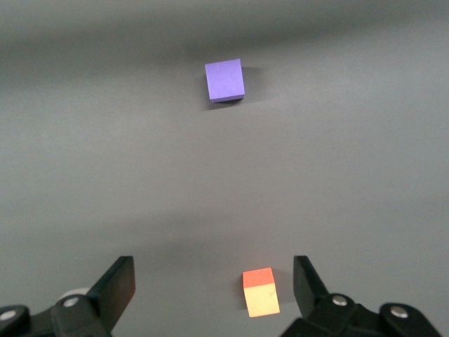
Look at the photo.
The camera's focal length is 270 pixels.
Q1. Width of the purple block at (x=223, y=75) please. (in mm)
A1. 58

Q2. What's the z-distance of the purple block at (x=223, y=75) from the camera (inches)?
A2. 18

